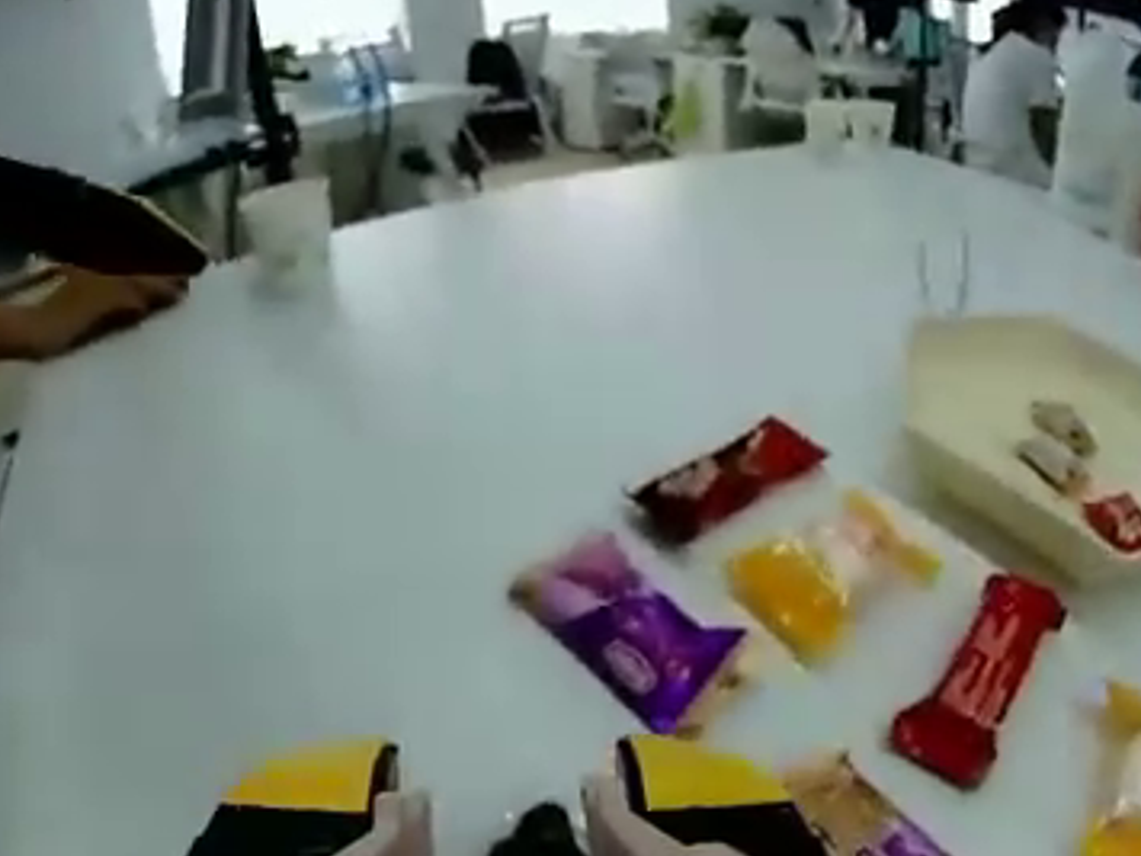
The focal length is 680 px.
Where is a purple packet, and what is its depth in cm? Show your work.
Location: (636, 639)
Opposite edges: (591, 668), (663, 590)
Apparent size = sqrt((663 - 591)^2 + (668 - 590)^2) = 106 px
True size: about 3.4 cm
Depth = focal length * true size / apparent size = 680 * 3.4 / 106 = 21.8 cm
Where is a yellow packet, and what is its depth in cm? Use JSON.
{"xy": [806, 578], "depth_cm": 20.7}
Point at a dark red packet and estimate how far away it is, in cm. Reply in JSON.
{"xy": [700, 495], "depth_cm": 25.4}
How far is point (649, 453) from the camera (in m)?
0.302
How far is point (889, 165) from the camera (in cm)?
81.0
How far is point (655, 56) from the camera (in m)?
3.913
